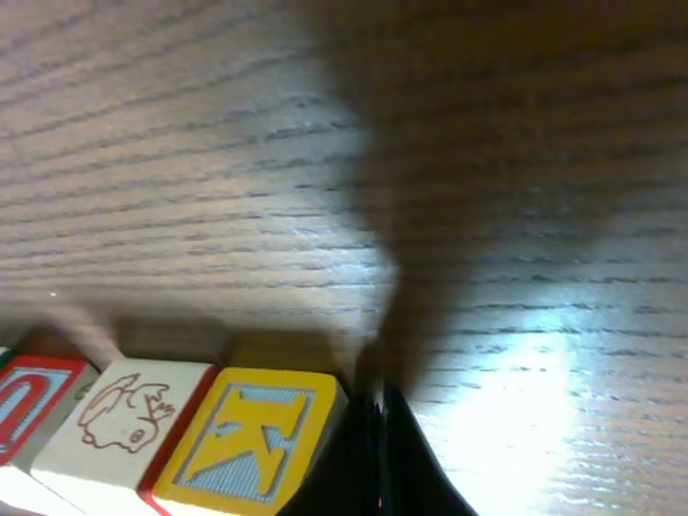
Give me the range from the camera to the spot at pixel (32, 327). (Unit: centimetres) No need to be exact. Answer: Roughly 12 centimetres
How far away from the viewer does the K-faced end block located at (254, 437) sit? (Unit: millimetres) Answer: Roughly 88 millimetres
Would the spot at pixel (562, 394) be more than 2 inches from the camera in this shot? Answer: Yes
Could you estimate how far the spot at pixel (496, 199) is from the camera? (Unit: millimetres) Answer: Roughly 57 millimetres
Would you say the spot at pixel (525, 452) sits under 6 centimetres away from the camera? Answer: No
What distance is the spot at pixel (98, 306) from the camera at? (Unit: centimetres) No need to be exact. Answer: Roughly 10 centimetres
